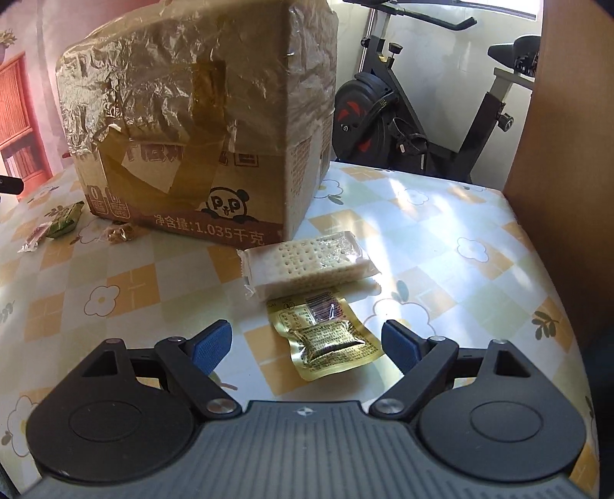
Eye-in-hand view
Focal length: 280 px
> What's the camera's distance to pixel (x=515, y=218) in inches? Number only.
13.5
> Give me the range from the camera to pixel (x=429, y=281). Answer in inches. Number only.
9.4
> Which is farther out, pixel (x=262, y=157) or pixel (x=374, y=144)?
pixel (x=374, y=144)
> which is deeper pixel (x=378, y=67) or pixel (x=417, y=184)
pixel (x=378, y=67)
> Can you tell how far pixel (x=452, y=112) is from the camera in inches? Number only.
39.7
